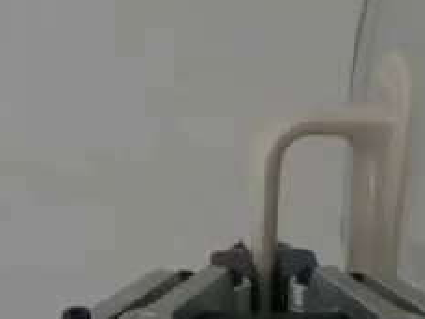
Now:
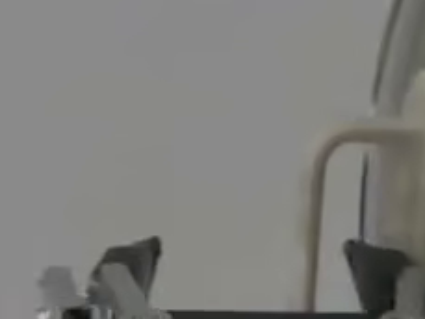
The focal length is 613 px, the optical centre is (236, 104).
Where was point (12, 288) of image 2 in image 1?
[131, 95]
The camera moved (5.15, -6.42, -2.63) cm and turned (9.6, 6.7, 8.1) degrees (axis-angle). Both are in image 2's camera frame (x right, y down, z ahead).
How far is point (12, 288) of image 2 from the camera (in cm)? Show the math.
Same point in image 1: (131, 95)
Lens distortion: small
Corrected for the turn = (131, 95) rotated by (-9.6, -6.7, -8.1) degrees = (61, 220)
Shift in y = 220 - 288 = -68 px
Pixels from centre = 220 - 104 = 116 px
Depth = (focal length * move down - pixels from centre * move ahead) / shift = (613 * (-6.42) - 116 * (-2.63)) / (-68) = (-3935.46 - (-305.08)) / (-68) = -3630.38 / (-68) = 53.4 cm
